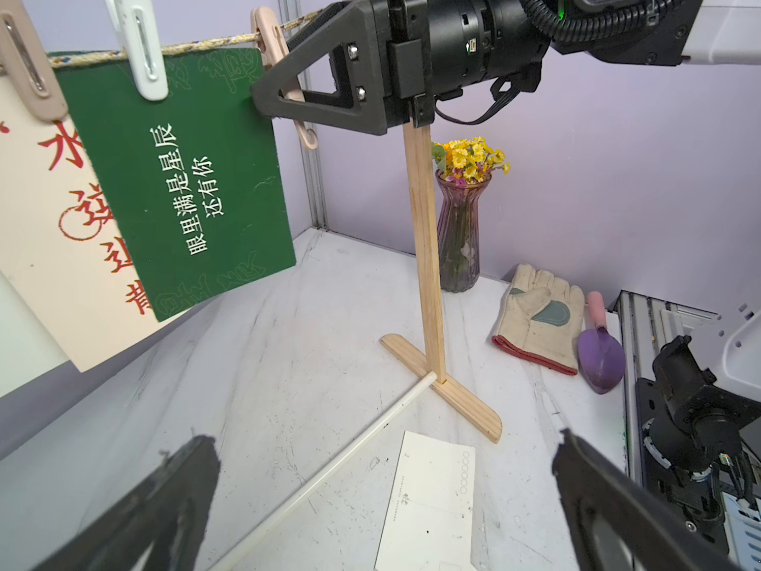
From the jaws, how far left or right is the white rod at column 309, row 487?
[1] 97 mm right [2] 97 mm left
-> 2
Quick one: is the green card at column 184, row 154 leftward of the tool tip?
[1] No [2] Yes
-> 2
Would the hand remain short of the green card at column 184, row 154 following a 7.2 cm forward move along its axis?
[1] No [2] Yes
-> 2
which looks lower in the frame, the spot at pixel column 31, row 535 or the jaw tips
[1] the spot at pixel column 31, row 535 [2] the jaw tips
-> 1
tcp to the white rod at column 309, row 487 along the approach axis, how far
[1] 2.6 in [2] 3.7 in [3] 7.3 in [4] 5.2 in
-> 3
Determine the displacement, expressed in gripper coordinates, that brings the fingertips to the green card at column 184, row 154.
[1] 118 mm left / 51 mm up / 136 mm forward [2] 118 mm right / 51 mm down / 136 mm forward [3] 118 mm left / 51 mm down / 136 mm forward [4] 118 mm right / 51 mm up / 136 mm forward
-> 1
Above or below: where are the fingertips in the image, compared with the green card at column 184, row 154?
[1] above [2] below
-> 2
